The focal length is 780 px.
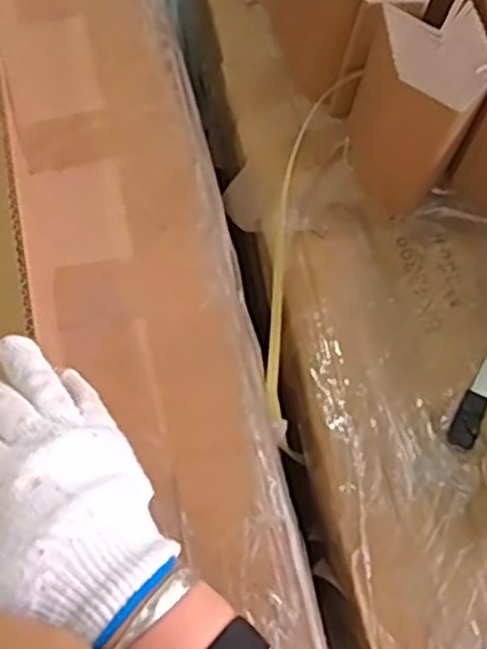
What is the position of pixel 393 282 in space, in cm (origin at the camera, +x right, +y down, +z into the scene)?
(14.6, -4.1, 75.2)

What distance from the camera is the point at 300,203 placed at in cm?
77.1

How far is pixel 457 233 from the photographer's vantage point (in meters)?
0.775

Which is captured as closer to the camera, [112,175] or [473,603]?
[473,603]

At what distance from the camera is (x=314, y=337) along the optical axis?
0.732 meters

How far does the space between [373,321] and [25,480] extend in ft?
1.361

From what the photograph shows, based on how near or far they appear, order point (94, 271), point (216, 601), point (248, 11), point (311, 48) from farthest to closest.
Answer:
point (248, 11)
point (311, 48)
point (94, 271)
point (216, 601)

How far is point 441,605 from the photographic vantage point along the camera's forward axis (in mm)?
646

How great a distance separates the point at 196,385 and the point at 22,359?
0.225 meters

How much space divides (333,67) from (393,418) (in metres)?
0.346

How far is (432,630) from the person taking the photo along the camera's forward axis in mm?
646

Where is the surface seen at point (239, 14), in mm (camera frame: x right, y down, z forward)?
(-4, -357, 878)

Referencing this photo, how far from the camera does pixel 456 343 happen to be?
0.726 m

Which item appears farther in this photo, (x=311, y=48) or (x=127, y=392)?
(x=311, y=48)

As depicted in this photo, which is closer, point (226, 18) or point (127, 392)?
point (127, 392)

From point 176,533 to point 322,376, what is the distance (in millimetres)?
196

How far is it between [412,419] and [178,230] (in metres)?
0.271

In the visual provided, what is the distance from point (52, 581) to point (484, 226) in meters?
0.562

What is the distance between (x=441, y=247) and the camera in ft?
2.514

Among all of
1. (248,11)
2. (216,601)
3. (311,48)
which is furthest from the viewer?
(248,11)

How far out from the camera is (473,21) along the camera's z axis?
66.0 centimetres

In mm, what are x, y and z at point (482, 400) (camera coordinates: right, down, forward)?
(216, 67, 703)

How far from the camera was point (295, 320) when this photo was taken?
0.737 m
